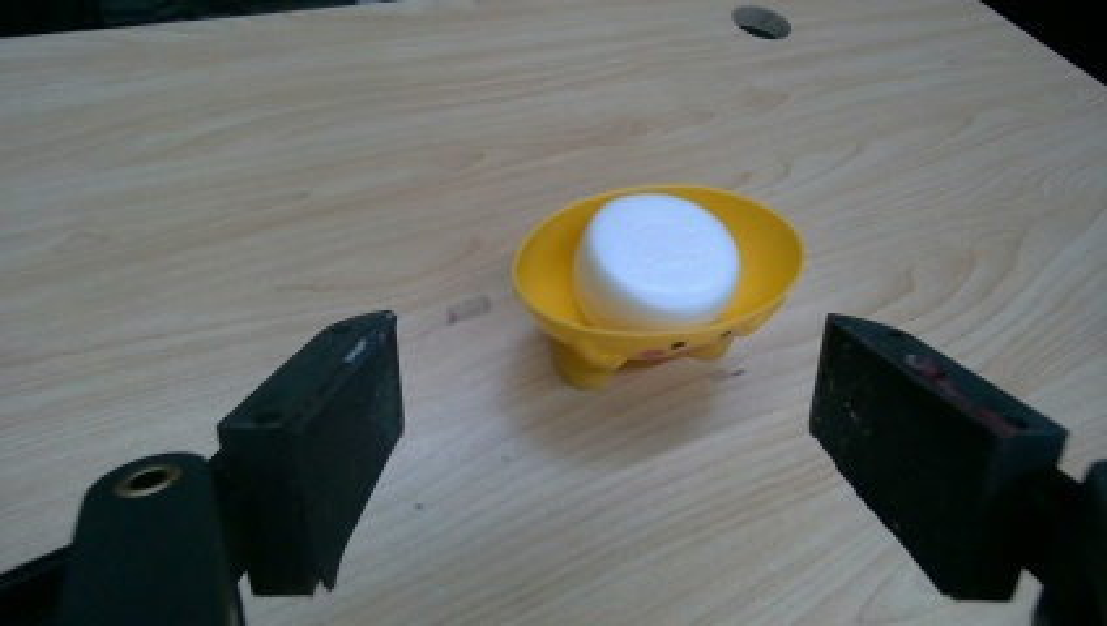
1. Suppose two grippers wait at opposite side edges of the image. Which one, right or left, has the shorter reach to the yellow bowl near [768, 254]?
right
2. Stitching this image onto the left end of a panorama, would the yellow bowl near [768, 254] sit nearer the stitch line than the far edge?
yes
